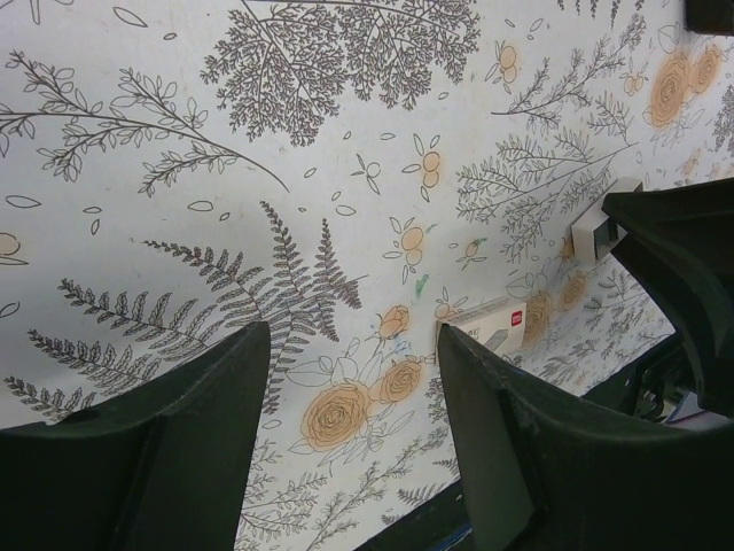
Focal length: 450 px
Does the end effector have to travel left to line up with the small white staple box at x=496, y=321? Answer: No.
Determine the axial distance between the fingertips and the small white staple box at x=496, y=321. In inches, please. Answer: 2.4 in.
